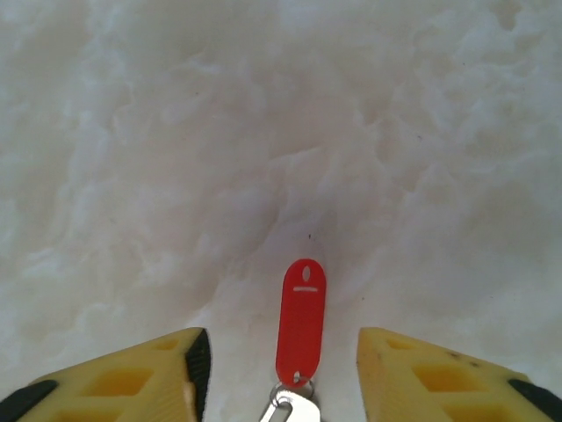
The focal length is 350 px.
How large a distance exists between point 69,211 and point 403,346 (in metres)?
0.160

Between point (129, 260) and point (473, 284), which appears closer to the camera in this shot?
point (473, 284)

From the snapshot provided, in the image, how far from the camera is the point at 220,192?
0.155 meters

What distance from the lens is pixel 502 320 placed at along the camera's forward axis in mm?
131

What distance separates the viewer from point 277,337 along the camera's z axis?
0.471ft

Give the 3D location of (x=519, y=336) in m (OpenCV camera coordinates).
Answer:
(0.090, 0.046, 0.130)

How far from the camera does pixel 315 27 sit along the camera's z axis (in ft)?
0.517

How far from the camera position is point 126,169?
0.537 ft

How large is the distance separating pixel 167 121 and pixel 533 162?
15.9cm

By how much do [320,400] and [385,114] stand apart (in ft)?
0.398

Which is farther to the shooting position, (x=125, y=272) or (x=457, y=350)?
(x=125, y=272)

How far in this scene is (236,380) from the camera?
14.4cm

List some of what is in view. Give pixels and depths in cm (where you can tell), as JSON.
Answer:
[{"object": "red tag", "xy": [300, 319], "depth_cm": 13.6}, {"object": "silver key", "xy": [305, 411]}]

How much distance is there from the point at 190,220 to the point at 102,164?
0.177ft

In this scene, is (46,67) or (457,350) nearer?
(457,350)

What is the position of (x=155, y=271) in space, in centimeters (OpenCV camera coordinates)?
(-5.7, 2.5, 15.5)

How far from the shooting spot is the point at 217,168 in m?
0.157

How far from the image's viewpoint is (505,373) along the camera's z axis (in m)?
0.066
